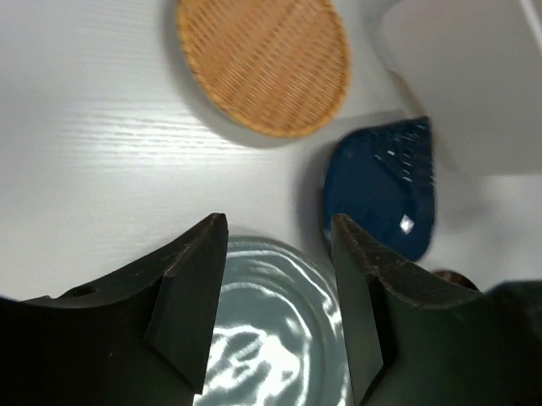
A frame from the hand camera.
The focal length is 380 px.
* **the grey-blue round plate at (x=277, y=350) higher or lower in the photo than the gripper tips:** lower
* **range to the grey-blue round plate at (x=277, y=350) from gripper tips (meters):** 0.21
